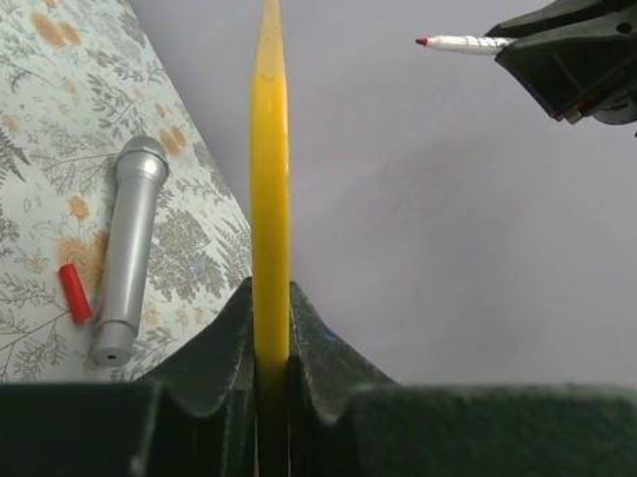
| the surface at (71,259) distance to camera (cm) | 38.6 |
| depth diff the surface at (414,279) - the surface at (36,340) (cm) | 43.2 |
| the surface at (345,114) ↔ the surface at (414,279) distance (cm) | 24.6 |
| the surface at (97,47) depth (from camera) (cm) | 58.6 |
